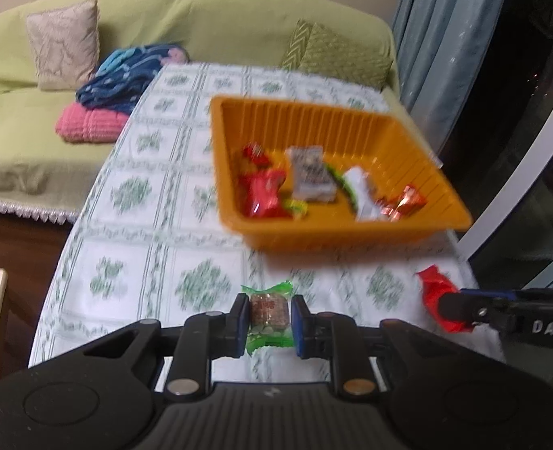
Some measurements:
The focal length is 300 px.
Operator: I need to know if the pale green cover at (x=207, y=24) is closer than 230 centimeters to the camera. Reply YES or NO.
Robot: YES
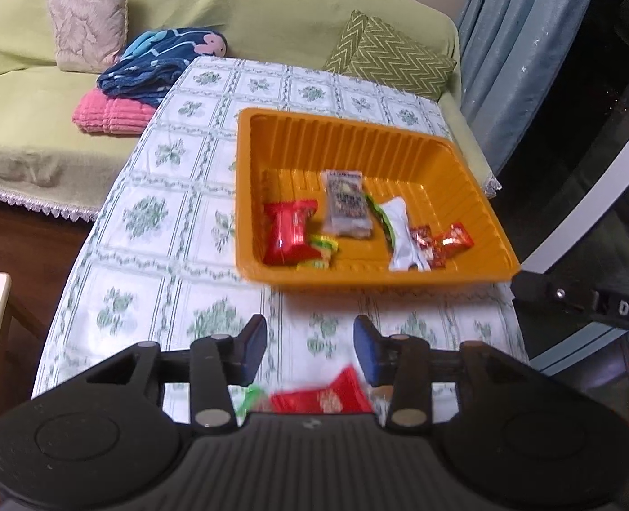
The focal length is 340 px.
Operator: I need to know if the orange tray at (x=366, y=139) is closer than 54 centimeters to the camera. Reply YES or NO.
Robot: YES
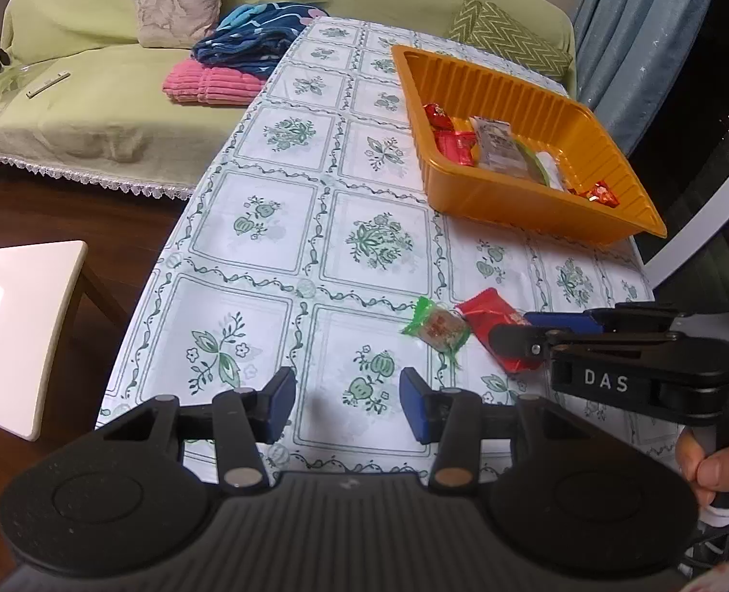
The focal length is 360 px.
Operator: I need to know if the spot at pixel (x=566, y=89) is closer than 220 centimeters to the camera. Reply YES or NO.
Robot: YES
